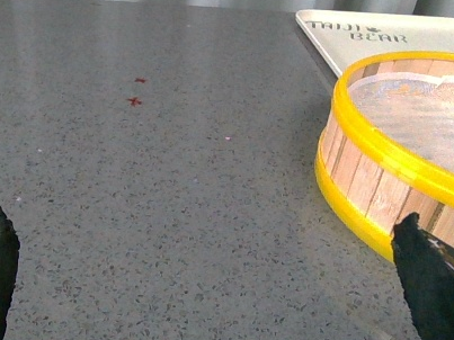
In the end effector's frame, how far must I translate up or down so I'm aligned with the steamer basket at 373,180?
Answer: down by 7.9 cm
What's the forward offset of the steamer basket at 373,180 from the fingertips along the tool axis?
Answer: ~13.6 cm
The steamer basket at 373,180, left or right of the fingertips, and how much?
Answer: right by 11.4 cm
